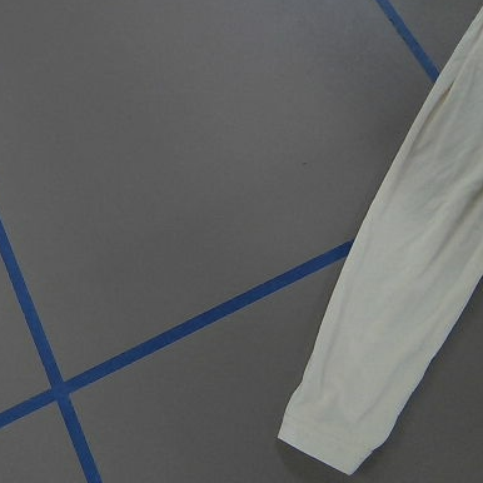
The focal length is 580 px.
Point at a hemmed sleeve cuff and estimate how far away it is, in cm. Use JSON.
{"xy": [340, 454], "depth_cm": 41.9}
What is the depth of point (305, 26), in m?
0.54
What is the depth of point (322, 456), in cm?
41.9
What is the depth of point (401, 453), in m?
0.43
